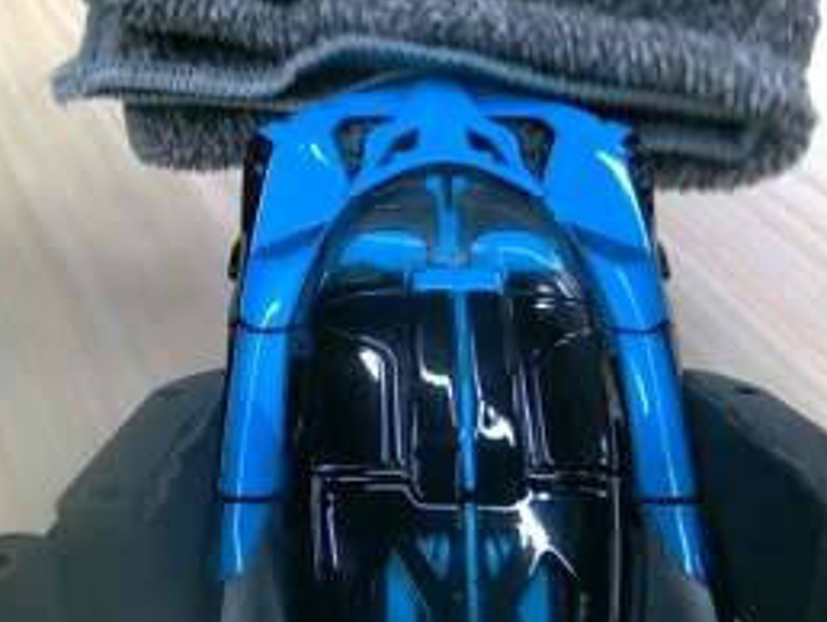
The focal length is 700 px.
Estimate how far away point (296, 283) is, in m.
0.089
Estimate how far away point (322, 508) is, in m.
0.075
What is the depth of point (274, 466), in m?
0.079
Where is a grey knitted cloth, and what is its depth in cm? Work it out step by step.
Pixel: (684, 62)
Edge pixels: (56, 88), (806, 88)
Span in the image = 806 - 56 = 750 px
Real span ≈ 14.5 cm
Distance = focal length · real span / span in the image = 700 · 14.5 / 750 = 13.5 cm
